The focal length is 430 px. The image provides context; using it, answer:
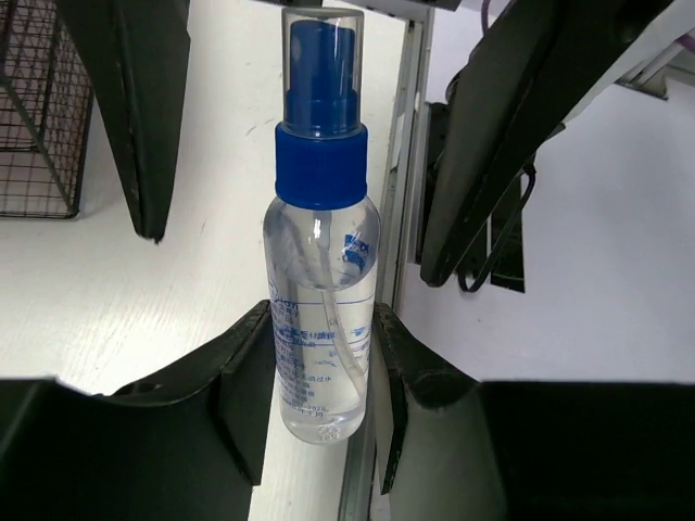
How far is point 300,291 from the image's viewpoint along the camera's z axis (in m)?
0.115

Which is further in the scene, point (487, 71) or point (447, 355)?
point (447, 355)

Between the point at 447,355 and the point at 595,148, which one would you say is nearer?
the point at 447,355

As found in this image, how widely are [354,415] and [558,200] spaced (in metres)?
0.432

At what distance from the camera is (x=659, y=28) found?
0.273m

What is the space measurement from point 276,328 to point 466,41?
554 millimetres

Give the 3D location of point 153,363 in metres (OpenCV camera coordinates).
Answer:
(-0.142, 0.075, 0.324)

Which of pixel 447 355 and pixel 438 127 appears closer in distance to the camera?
pixel 447 355

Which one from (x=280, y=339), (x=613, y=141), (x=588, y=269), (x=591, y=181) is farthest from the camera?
(x=613, y=141)

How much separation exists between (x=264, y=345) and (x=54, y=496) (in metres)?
0.080

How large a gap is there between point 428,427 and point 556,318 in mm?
424

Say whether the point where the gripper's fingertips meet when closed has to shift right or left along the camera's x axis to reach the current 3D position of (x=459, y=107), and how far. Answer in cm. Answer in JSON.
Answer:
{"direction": "right", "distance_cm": 4.1}

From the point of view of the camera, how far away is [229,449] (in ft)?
0.280

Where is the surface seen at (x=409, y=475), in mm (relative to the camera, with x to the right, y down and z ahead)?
(11, 32, 64)

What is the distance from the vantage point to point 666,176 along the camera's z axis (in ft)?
1.766

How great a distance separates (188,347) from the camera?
1.094ft

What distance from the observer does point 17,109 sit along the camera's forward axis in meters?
0.245

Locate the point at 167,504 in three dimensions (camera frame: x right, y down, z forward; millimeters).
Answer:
(-26, 36, 63)

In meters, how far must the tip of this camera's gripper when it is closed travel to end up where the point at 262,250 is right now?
0.240

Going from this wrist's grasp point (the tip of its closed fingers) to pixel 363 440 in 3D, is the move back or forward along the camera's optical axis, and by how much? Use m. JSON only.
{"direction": "forward", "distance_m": 0.187}

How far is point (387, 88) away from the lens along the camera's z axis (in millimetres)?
489

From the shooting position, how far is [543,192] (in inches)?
18.92

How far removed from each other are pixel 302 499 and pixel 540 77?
315mm

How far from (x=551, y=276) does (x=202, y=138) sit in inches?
14.81

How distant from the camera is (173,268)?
355 millimetres

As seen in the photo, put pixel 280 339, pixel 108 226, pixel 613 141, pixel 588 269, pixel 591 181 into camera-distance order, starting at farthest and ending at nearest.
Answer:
1. pixel 613 141
2. pixel 591 181
3. pixel 588 269
4. pixel 108 226
5. pixel 280 339

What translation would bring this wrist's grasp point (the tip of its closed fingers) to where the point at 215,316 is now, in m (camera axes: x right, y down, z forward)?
(-0.096, 0.026, 0.198)
